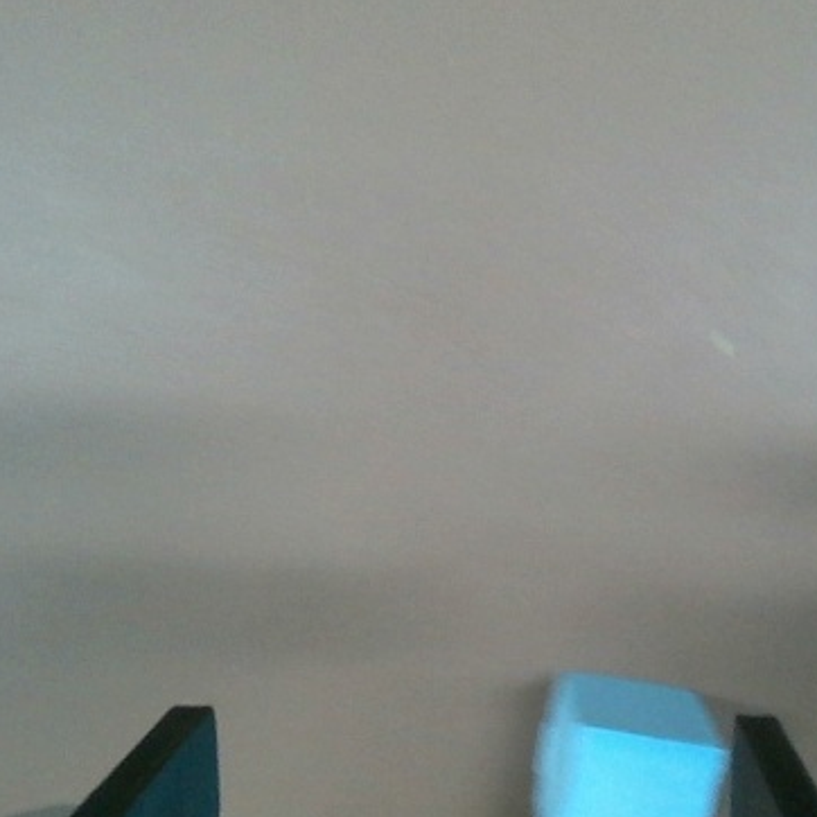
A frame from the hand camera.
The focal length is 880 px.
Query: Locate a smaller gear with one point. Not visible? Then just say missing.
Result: missing
